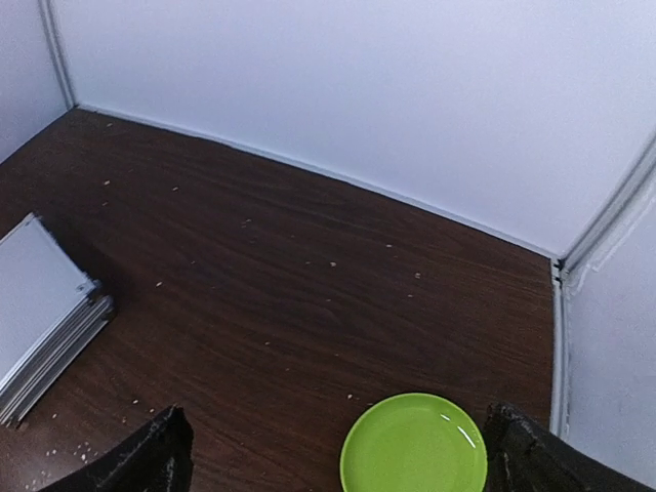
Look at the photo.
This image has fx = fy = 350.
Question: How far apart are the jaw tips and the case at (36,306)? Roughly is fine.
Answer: Roughly 38 centimetres

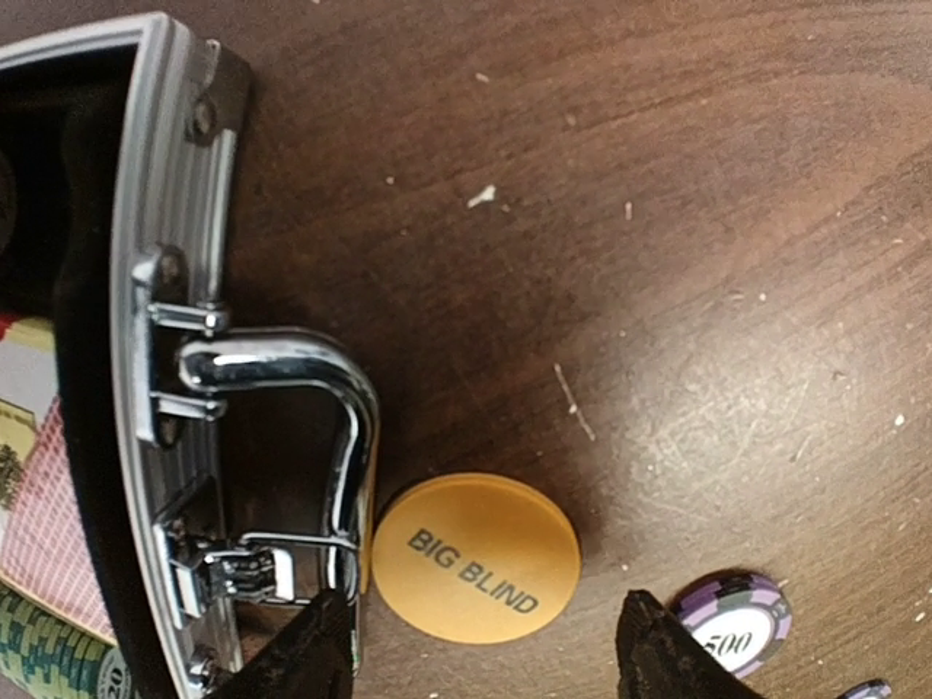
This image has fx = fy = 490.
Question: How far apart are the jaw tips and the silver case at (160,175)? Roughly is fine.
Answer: Roughly 10 centimetres

